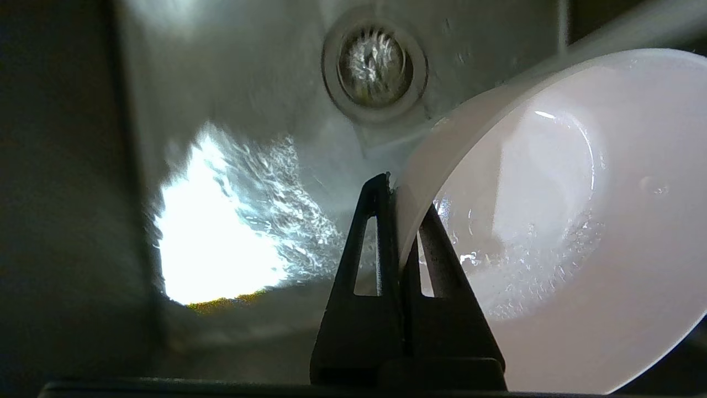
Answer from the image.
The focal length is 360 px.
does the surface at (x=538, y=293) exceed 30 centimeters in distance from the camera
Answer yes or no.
No
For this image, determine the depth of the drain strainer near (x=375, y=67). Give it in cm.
Roughly 36.9 centimeters
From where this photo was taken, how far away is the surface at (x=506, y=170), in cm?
Roughly 15.3 centimeters
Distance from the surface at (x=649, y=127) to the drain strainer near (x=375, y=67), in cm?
Roughly 27.2 centimeters
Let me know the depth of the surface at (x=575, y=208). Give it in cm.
Roughly 16.5 centimeters
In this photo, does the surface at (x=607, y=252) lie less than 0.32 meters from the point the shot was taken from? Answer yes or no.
Yes
